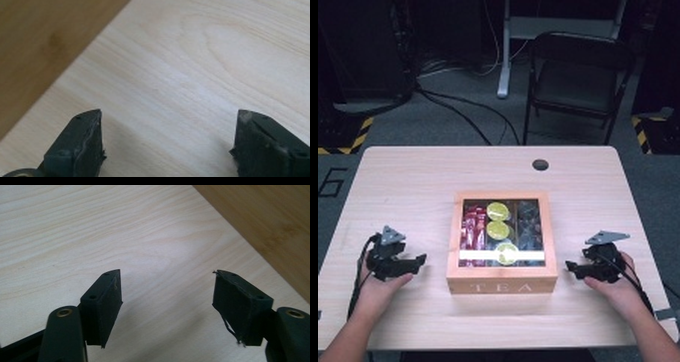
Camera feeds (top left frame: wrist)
1. I'd like the distance from the camera to point (141, 139).
11.5cm
2. What's the range from the camera to point (135, 38)?
14.2cm
3. What depth does the camera see point (58, 3) at?
11.1cm
4. Please tell me the depth of point (276, 82) as seen from the camera.
12.6cm
5. What's the extra depth of point (140, 24) beyond point (147, 104)?
2.4cm
6. How far does the camera sit from point (214, 89)?
12.6cm
7. Estimate the real-world distance between point (141, 139) and point (214, 89).
4.2cm
